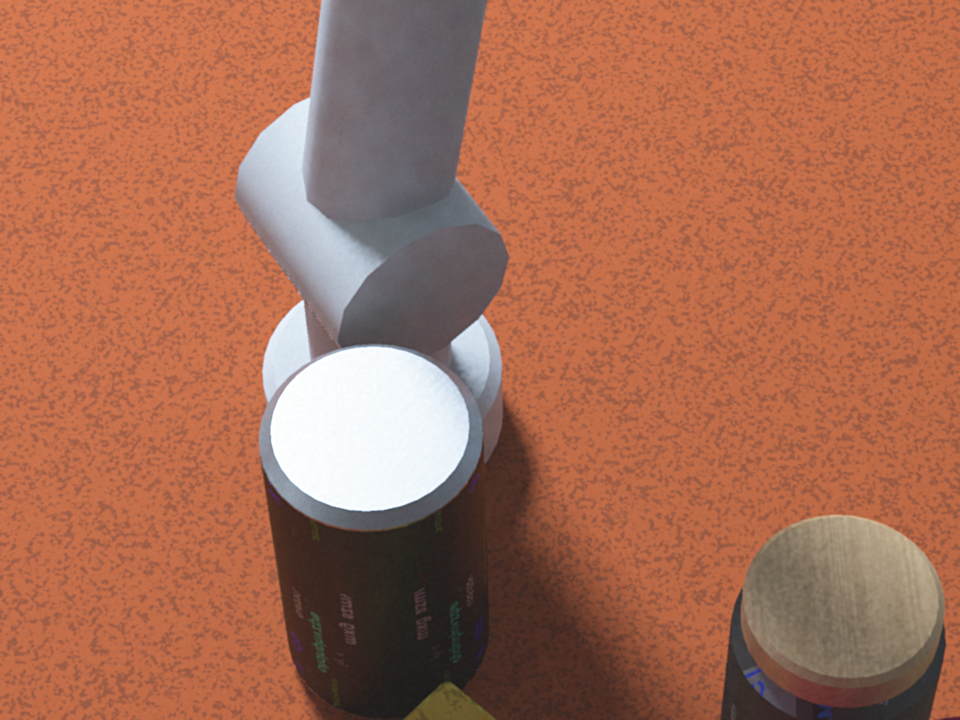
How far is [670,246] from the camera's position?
3.275ft

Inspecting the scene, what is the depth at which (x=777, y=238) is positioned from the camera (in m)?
1.00

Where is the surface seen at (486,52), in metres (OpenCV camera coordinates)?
(0.002, -0.118, 1.055)

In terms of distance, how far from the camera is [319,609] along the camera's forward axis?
2.743 feet

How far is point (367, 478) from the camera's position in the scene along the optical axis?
0.80m

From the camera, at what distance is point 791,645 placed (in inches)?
29.58

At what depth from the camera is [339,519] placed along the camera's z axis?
2.593 feet

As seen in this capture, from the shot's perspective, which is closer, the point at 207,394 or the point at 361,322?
the point at 361,322

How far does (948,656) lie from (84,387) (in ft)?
1.02

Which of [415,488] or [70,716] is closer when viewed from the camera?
[415,488]

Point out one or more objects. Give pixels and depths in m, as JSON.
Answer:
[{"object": "can", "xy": [378, 527], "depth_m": 0.790}]

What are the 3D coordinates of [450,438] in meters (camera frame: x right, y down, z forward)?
(-0.009, 0.023, 0.803)

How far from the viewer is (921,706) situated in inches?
30.29

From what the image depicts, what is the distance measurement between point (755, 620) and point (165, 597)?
0.24 metres

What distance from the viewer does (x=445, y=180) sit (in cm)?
83.5

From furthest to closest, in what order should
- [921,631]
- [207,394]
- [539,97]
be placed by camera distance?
[539,97] → [207,394] → [921,631]

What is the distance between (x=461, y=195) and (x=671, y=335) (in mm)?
150

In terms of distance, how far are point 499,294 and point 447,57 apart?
0.686 ft
